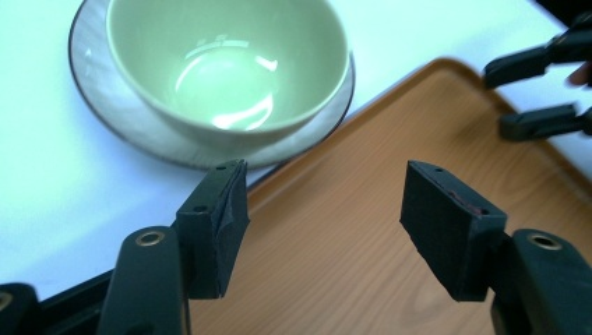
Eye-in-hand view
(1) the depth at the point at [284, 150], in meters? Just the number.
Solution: 0.235
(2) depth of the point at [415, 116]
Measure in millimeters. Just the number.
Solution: 320
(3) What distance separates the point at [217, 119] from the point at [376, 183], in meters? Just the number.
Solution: 0.153
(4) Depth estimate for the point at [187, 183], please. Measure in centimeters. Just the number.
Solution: 22.8
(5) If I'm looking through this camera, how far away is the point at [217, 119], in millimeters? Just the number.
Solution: 250
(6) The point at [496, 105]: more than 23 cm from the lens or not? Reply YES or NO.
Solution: YES
